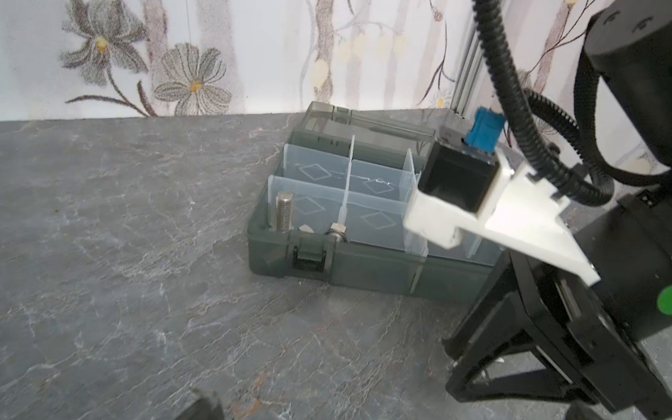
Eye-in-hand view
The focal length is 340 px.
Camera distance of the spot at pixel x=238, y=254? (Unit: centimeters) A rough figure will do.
roughly 32 centimeters
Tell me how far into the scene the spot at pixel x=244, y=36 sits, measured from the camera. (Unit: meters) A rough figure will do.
roughly 0.54 meters
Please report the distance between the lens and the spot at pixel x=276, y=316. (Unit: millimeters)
roughly 275 millimeters
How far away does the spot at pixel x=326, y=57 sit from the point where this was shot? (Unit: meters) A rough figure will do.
roughly 0.62 meters
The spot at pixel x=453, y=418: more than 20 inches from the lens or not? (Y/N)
N
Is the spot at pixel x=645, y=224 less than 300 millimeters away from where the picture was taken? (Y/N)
Y
